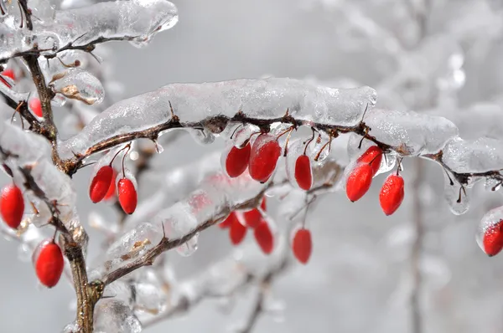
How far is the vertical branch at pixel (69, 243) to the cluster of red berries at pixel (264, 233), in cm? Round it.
7 cm or so.
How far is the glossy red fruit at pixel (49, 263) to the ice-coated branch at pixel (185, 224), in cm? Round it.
4 cm or so.
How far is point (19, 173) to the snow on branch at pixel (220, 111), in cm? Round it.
4 cm or so.
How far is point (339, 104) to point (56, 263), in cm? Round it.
7 cm or so.
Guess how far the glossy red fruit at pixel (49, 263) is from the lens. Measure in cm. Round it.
It's roughly 18 cm from the lens.
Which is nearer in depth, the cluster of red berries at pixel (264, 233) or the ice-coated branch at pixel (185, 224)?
The ice-coated branch is closest.
